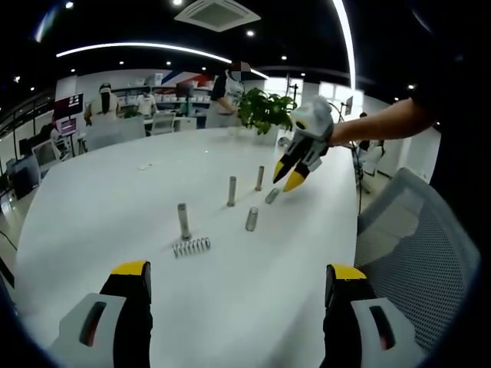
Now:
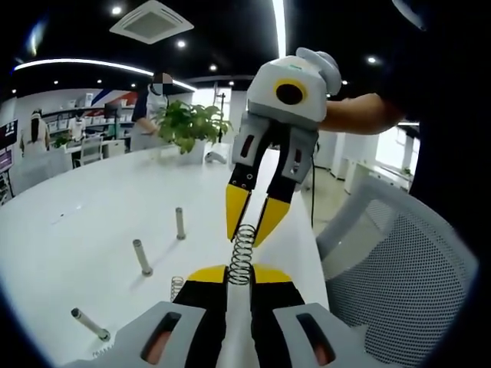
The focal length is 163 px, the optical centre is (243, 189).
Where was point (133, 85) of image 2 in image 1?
[203, 68]
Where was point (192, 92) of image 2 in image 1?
[265, 79]
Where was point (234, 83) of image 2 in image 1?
[305, 74]
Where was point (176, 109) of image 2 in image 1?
[255, 95]
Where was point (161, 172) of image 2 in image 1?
[239, 147]
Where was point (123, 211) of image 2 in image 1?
[209, 168]
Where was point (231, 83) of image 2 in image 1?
[303, 74]
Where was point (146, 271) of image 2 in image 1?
[231, 203]
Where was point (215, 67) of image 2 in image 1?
[286, 58]
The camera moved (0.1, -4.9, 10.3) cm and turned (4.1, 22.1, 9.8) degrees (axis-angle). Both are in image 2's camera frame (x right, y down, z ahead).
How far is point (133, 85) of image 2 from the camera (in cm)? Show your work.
Same point in image 1: (203, 68)
Lens distortion: too large to triangulate
Estimated depth ≈ 345.7 cm
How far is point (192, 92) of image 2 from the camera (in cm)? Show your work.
Same point in image 1: (265, 79)
Lens distortion: too large to triangulate
Estimated depth ≈ 457.2 cm
